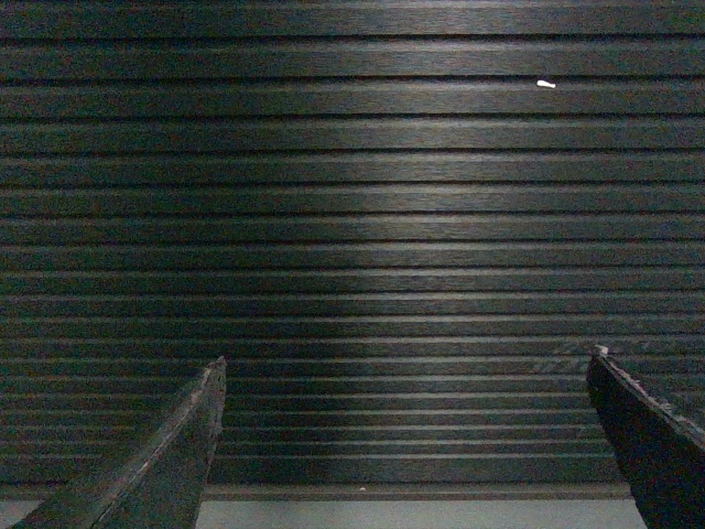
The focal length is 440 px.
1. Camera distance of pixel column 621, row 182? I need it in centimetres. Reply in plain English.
The camera depth at pixel column 621, row 182 is 30.2cm.
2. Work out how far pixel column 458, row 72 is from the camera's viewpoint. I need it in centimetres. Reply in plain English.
Pixel column 458, row 72 lies at roughly 26.4cm from the camera.
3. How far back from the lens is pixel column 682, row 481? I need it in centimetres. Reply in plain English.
Measured from the camera, pixel column 682, row 481 is 7.2cm away.
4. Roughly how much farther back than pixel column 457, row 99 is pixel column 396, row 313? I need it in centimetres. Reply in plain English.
Subtracting the depth of pixel column 457, row 99 from that of pixel column 396, row 313 gives 8.5cm.
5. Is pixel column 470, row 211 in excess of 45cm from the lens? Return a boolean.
False
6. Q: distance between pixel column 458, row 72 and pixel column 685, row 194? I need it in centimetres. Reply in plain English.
A straight line from pixel column 458, row 72 to pixel column 685, row 194 would be 18.4cm long.
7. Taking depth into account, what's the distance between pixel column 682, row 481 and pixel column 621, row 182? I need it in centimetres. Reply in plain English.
The vector from pixel column 682, row 481 to pixel column 621, row 182 has a length of 27.9cm.
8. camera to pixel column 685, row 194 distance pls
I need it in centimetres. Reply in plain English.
Pixel column 685, row 194 has a depth from the camera of 30.5cm.
